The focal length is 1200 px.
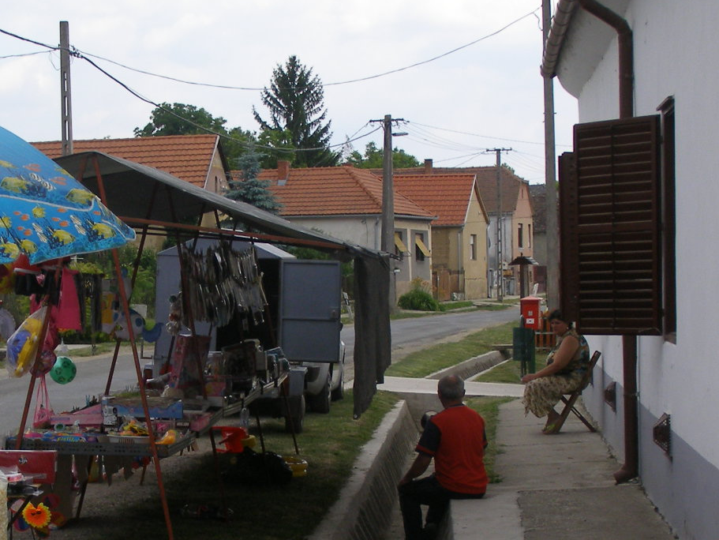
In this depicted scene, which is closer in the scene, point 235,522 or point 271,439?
point 235,522

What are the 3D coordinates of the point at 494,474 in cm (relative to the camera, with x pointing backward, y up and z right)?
(-1105, -188, 124)

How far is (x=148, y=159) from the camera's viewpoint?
40313 millimetres

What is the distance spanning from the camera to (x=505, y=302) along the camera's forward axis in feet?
209

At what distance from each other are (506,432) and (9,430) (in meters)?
5.86

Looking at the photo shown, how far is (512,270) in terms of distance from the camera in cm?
7549

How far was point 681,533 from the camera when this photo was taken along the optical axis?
772 cm

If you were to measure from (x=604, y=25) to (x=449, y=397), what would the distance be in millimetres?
3698

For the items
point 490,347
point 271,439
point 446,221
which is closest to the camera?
point 271,439

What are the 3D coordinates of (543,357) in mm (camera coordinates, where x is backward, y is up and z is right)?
(-24427, -1763, 3686)

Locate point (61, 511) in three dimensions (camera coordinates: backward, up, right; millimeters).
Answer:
(-7755, -1595, -1968)

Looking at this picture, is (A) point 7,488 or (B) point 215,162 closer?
(A) point 7,488

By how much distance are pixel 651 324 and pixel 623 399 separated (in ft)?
5.67

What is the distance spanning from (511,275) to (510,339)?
4170cm

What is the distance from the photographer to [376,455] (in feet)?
42.9

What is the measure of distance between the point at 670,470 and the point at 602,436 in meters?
4.56

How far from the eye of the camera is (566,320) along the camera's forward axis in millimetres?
8842

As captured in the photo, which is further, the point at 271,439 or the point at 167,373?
the point at 271,439

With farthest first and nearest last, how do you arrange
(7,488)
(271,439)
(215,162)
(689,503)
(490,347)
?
(215,162), (490,347), (271,439), (689,503), (7,488)

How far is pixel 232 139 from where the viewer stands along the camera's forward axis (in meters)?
46.3

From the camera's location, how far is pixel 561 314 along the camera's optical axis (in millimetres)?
9643

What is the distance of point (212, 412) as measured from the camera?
28.9ft

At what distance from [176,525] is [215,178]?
1334 inches
